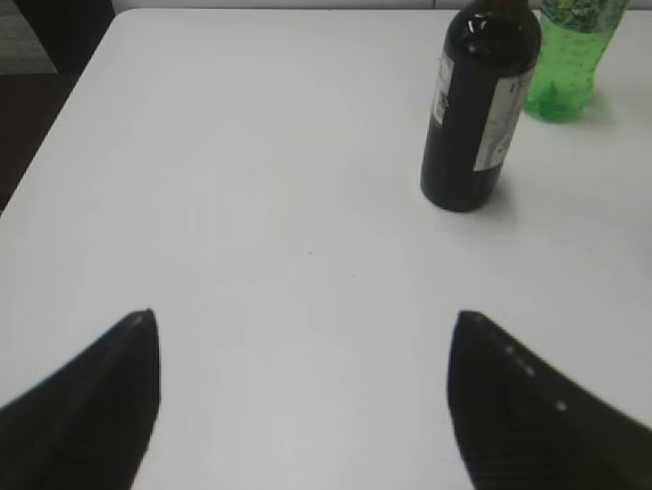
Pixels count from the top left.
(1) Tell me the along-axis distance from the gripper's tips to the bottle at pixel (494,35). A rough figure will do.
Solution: 10 in
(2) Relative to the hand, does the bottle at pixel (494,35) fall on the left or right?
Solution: right
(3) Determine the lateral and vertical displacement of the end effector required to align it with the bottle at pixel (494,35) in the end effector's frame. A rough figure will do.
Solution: 5 in to the right, 2 in up
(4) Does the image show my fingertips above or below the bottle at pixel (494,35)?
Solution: below
